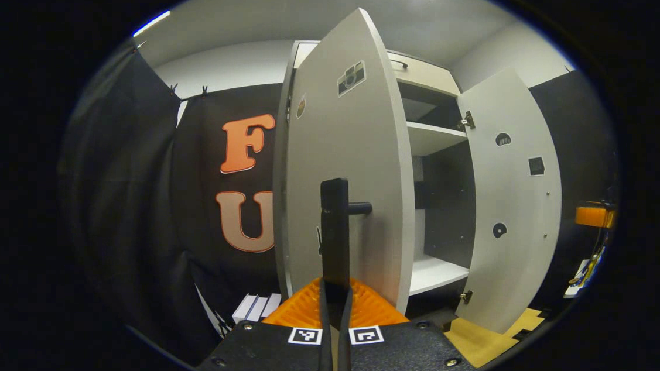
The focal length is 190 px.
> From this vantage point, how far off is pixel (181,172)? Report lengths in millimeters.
586 mm.
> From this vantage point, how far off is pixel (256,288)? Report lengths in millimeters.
615 mm.
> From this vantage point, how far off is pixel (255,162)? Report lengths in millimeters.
621 mm.
